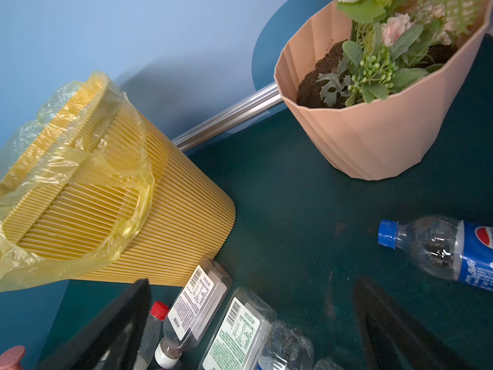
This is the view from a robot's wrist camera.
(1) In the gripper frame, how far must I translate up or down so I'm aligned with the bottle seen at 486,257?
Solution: down by 6.3 centimeters
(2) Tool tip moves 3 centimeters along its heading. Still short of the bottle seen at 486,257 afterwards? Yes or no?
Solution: yes
